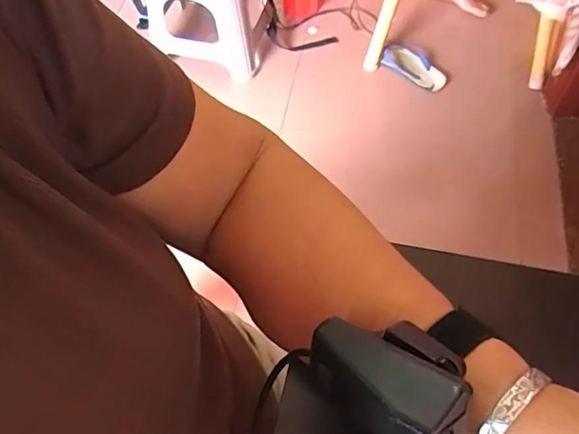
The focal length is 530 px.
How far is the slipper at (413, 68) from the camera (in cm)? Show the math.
Edge pixels: (383, 48), (446, 83)
Actual span parallel to the image plane ~ 19.9 cm
Span in pixels = sqrt((446 - 383)**2 + (83 - 48)**2) = 72 px
Distance from the camera = focal length * actual span / span in pixels = 530 * 19.9 / 72 = 146.5 cm
